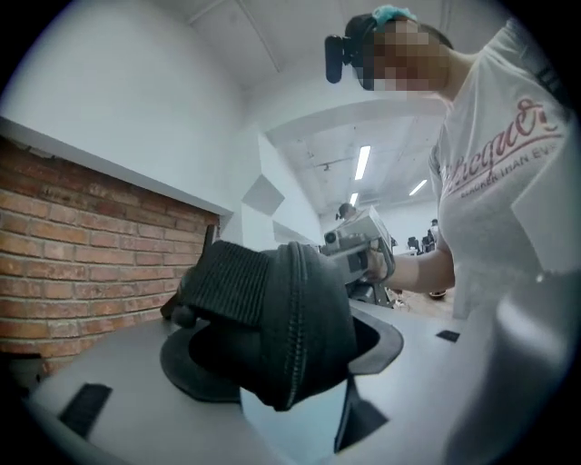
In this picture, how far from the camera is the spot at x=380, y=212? ~425.1 centimeters.
